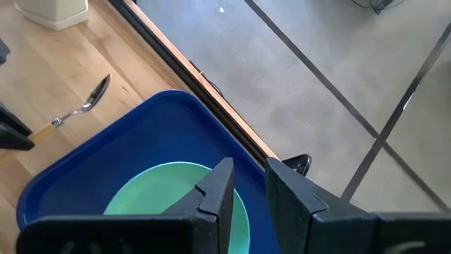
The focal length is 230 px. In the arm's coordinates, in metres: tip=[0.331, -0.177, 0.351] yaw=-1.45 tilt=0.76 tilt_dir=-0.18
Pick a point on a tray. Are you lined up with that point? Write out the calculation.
Tray: pixel (170, 131)
Going straight down, the gripper lands at: (183, 202)
Offset right in the image ≈ -0.037 m
Offset up in the image ≈ 0.136 m
Image right, in the arm's axes = (cos(yaw), sin(yaw)) = (cos(-1.45), sin(-1.45)) = (0.121, -0.993)
Image up, in the arm's axes = (-sin(yaw), cos(yaw)) = (0.993, 0.121)
Move = offset right × image right + offset up × image up = -0.037 × (0.121, -0.993) + 0.136 × (0.993, 0.121) = (0.131, 0.053) m
Target = tip + move = (0.331, -0.177) + (0.131, 0.053) = (0.462, -0.124) m
Length of the move = √(0.131² + 0.053²) = 0.141 m
Lined up (within 0.02 m)? 0.141 ≥ 0.02, so no
